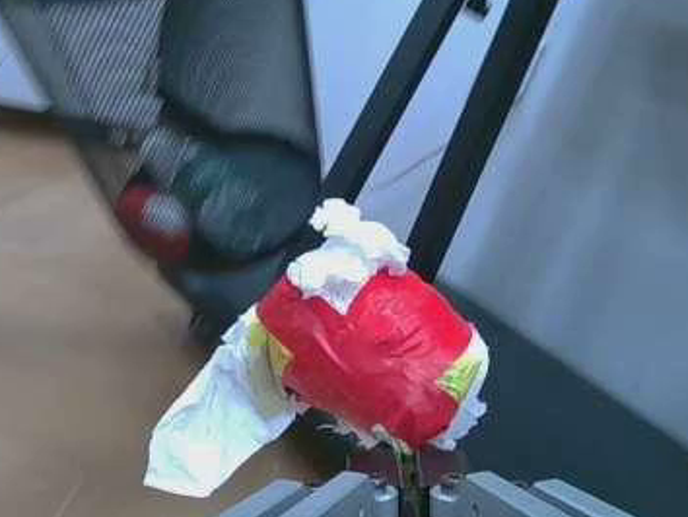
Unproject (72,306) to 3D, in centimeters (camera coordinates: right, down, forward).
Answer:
(-29.2, 5.2, 82.3)

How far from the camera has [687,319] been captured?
0.85 metres

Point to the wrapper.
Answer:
(366, 344)

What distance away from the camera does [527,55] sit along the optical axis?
88.4 centimetres

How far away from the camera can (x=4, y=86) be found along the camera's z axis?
1.18 meters

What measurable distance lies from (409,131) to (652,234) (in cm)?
40.4

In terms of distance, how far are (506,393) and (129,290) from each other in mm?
450

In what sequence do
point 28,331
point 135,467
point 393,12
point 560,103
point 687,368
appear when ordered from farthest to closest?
1. point 393,12
2. point 560,103
3. point 687,368
4. point 28,331
5. point 135,467

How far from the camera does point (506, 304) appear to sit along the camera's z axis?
3.355ft

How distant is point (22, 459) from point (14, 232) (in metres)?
0.43

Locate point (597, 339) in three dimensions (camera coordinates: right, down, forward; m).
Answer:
(0.314, 0.100, 0.931)

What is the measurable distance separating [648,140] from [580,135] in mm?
90

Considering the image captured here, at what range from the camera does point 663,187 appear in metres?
0.88

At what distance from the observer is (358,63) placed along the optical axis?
4.107 feet

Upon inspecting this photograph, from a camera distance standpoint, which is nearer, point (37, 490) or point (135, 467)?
point (37, 490)

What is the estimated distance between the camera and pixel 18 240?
3.027 feet

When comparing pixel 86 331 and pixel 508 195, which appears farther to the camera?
pixel 508 195

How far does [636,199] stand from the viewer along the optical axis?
901 millimetres

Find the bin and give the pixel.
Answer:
[152, 12]
